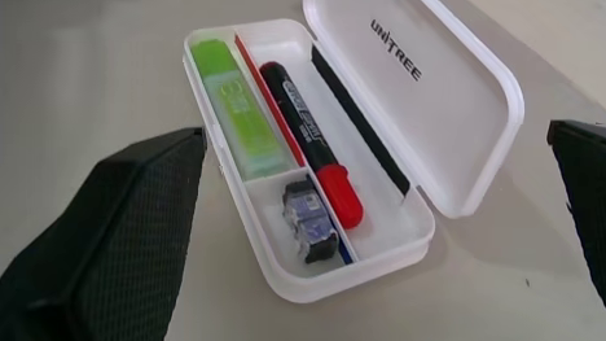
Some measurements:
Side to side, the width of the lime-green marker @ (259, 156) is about 2.3cm.
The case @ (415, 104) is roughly 13.9cm across.
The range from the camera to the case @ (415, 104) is 26.6cm.
